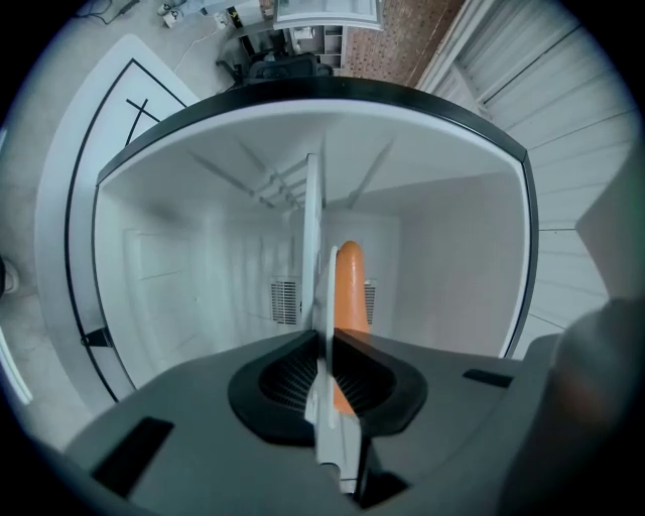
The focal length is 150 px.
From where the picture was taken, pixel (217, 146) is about 3 in away.
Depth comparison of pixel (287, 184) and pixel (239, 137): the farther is pixel (287, 184).
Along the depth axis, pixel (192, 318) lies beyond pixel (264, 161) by 5 in.
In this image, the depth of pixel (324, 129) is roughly 3 in.
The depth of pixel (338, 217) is 10 in.
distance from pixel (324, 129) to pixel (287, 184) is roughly 3 in
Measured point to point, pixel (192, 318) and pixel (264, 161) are 13 in apart.
